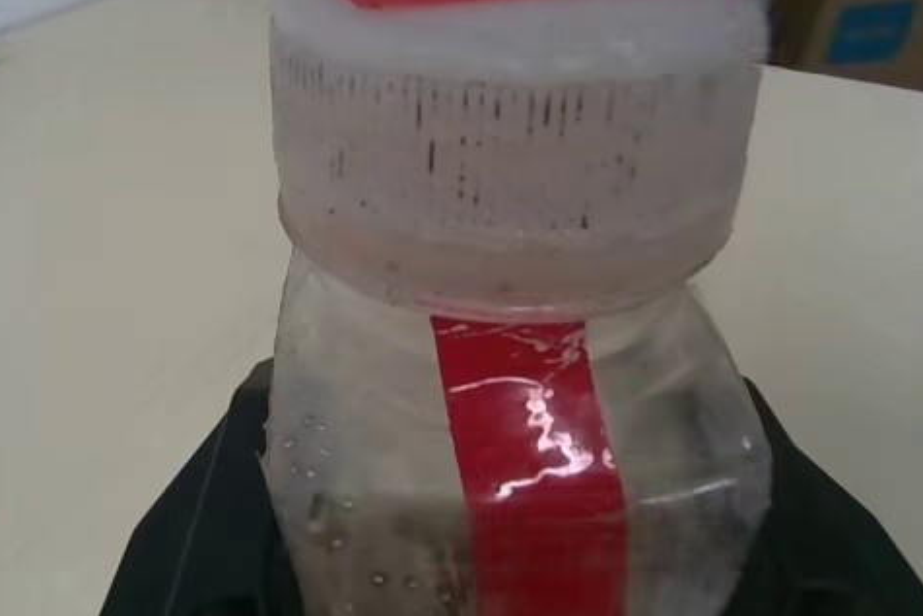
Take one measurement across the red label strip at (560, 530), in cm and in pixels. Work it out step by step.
True size ≈ 1.2 cm
Opposite edges: (472, 542), (624, 523)
Size in the image = √((624 − 472)² + (542 − 523)²) = 153 px
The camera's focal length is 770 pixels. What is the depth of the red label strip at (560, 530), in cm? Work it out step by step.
Distance = focal length × true size ÷ size in the image = 770 × 1.2 ÷ 153 = 6.0 cm
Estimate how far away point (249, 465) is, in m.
0.070
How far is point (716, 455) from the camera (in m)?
0.061
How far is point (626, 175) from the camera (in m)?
0.057
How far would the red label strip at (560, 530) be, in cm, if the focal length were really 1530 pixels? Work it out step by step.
Distance = focal length × true size ÷ size in the image = 1530 × 1.2 ÷ 153 = 12.0 cm
